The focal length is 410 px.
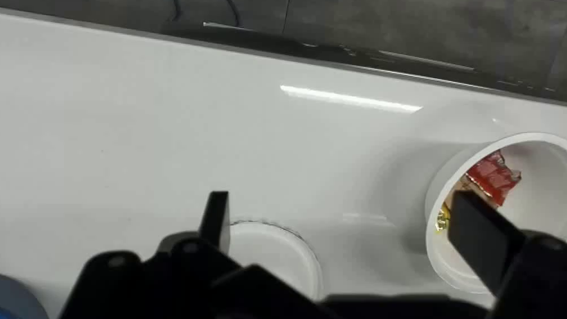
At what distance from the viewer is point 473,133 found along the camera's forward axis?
38.1cm

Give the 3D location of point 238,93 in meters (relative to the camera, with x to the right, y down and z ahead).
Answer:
(-0.036, -0.052, 0.322)

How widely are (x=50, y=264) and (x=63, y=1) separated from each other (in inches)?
34.34

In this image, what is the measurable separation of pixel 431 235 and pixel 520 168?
0.12m

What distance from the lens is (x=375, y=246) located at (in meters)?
0.40

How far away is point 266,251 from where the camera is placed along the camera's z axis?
1.215 feet

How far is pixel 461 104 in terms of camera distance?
1.210 feet

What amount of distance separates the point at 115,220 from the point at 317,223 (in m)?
0.17

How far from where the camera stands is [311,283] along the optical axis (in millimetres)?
392

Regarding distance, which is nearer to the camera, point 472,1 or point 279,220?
point 279,220

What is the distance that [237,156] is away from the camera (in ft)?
1.11

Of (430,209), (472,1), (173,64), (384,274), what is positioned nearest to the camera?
(173,64)

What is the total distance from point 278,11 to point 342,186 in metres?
0.83

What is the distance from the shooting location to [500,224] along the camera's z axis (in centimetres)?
13.2

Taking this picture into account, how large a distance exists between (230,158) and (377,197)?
14.3cm

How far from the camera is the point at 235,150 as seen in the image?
33.8 cm

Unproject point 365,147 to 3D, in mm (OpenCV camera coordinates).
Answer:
(71, -10, 363)

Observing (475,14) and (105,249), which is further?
(475,14)

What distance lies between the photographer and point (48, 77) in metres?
0.29

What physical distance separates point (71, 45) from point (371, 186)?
0.27 meters

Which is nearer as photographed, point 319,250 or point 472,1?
point 319,250

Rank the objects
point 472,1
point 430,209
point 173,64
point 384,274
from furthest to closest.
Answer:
point 472,1 → point 384,274 → point 430,209 → point 173,64

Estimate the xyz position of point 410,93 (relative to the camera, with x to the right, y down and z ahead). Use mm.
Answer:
(108, -56, 355)
